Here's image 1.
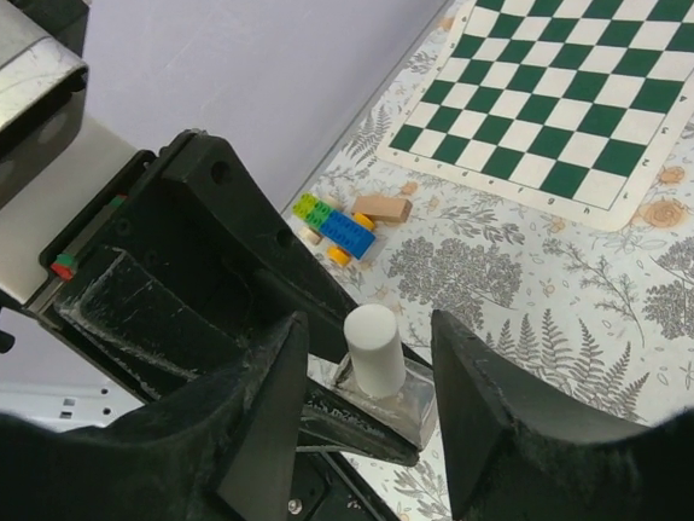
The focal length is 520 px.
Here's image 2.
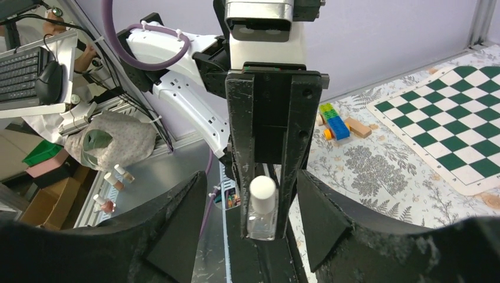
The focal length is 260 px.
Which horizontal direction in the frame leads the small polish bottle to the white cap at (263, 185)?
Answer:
Right.
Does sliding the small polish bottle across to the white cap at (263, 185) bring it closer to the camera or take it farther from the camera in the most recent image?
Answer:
Closer.
